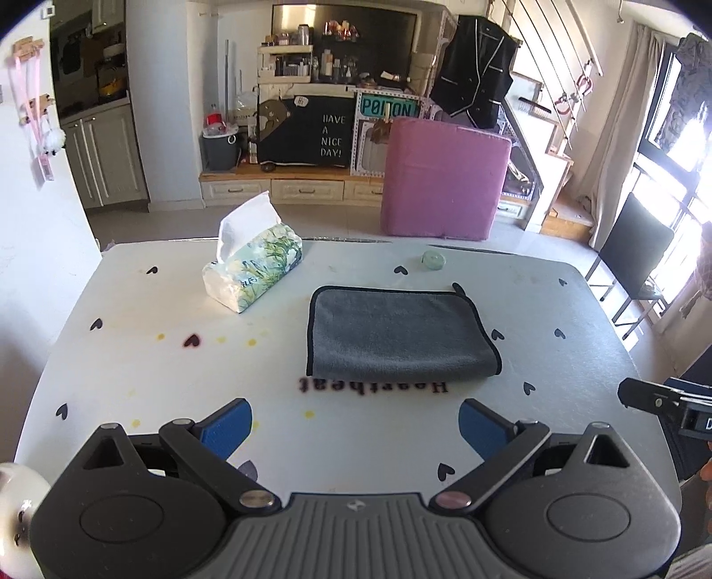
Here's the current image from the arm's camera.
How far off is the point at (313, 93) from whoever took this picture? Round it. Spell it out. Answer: one hundred sixty-one centimetres
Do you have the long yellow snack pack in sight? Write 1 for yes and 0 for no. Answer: 0
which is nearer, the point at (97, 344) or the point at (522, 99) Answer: the point at (97, 344)
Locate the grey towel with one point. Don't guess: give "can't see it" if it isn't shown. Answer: (395, 332)
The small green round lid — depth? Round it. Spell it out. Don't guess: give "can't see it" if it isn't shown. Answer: sixty-six centimetres
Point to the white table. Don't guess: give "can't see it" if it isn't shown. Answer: (133, 364)
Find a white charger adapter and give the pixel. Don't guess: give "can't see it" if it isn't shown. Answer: can't see it
